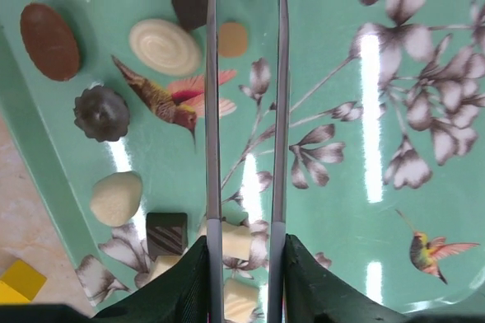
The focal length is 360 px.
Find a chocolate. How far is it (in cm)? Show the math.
Pixel: (46, 33)
Endpoints: (27, 52), (70, 31)
Size in the image = √((70 - 27)² + (52 - 31)²) = 48 px
Real size ≈ 2.5 cm
Distance from the camera = focal length × real size / size in the image = 360 × 2.5 / 48 = 18.8 cm
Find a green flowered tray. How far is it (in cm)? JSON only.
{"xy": [425, 76], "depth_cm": 20.9}
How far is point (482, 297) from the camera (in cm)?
27.7
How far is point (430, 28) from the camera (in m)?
0.20
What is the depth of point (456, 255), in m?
0.27
